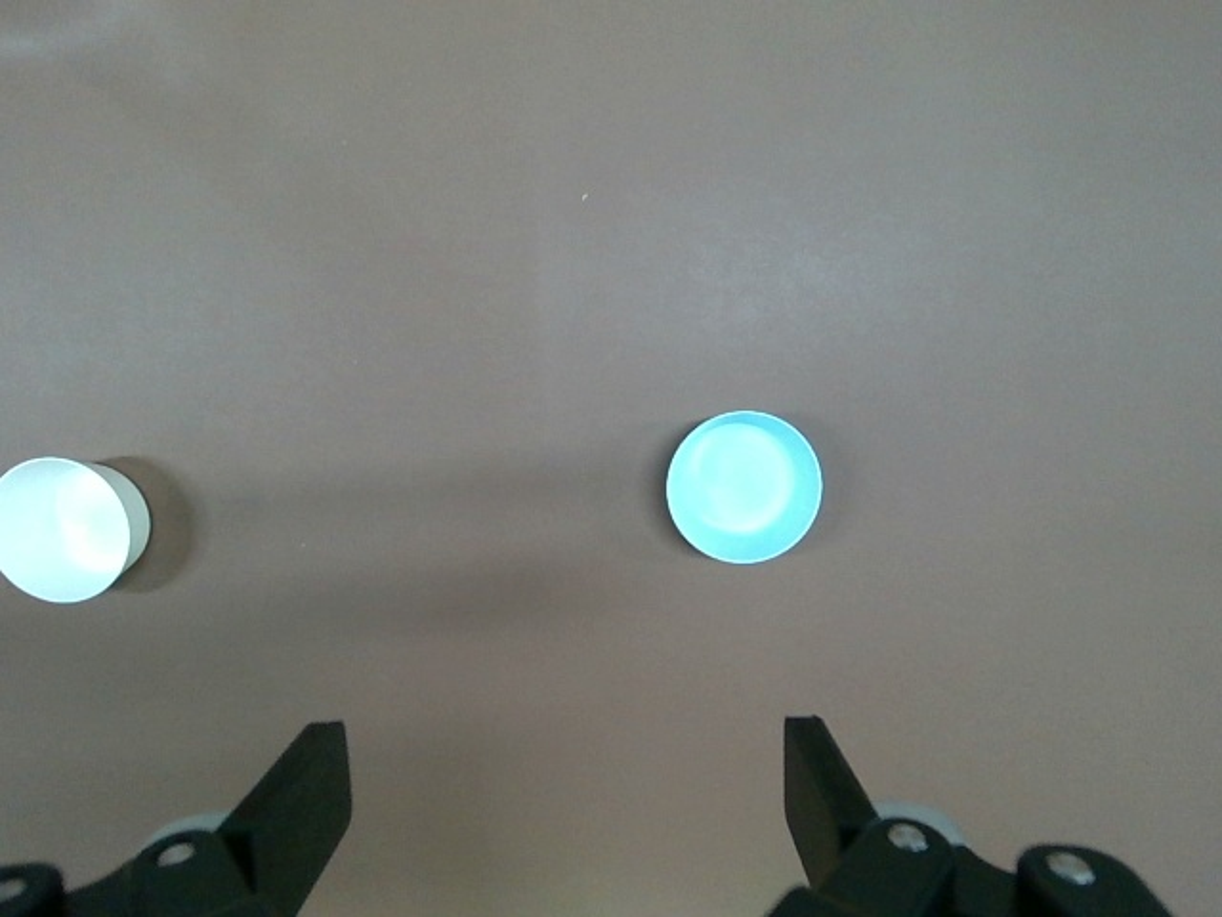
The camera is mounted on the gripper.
Input: Width of the blue bowl @ (743,486) please. In inches, please.
Output: 5 inches
Input: Guess how far the white bowl @ (69,530) is from the lens. In inches, please.
Output: 24 inches
Input: What's the camera depth reading for the blue bowl @ (743,486)? In inches, please.
Output: 24 inches
